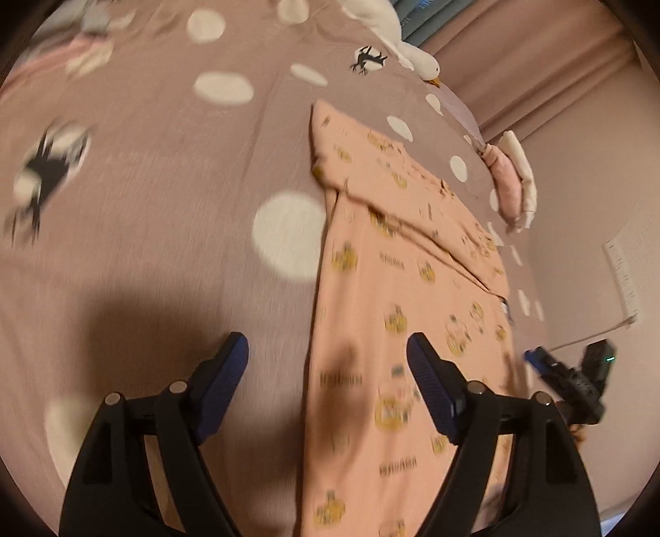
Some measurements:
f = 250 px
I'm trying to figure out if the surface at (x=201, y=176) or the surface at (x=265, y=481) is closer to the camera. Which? The surface at (x=265, y=481) is closest.
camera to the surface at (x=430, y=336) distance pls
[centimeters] The camera is 21 cm from the surface at (x=430, y=336).
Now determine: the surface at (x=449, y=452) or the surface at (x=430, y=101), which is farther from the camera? The surface at (x=430, y=101), it's more distant.
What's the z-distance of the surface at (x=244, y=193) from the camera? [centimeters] 17 cm, roughly.
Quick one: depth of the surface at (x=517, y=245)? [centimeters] It's roughly 65 cm from the lens.
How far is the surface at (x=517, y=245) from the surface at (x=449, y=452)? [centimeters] About 73 cm.
